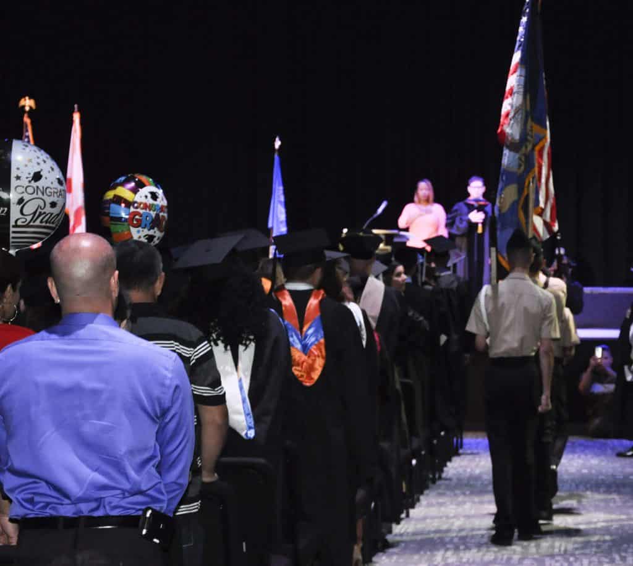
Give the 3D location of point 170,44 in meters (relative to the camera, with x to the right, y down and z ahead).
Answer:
(-1.84, -3.02, 30.61)

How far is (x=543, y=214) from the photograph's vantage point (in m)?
15.7

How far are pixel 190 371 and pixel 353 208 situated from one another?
1069 inches

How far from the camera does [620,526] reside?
45.6ft

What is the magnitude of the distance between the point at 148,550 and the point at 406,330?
32.7 ft

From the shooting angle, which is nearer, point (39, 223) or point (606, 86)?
point (39, 223)

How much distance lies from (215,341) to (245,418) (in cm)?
27

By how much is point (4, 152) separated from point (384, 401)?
556cm

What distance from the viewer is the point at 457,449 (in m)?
20.7

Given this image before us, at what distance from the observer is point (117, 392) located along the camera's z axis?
4837 millimetres

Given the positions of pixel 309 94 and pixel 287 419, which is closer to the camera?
pixel 287 419

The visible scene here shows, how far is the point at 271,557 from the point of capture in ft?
26.2

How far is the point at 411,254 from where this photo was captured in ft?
57.2

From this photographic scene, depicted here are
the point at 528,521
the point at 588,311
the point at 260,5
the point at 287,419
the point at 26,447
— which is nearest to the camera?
the point at 26,447

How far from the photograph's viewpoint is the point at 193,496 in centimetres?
639

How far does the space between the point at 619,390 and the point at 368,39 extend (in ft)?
45.4

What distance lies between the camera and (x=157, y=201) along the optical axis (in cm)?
984

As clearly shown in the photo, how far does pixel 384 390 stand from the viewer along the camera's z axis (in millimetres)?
12524

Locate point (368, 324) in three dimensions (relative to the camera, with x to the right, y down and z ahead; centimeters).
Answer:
(24, 19, 1104)

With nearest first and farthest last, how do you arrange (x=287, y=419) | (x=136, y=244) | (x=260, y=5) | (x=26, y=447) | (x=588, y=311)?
(x=26, y=447) → (x=136, y=244) → (x=287, y=419) → (x=588, y=311) → (x=260, y=5)

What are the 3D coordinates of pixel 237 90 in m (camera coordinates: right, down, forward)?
(-1.04, -2.54, 31.90)

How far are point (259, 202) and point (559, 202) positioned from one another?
13.3ft

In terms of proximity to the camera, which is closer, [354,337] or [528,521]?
[354,337]
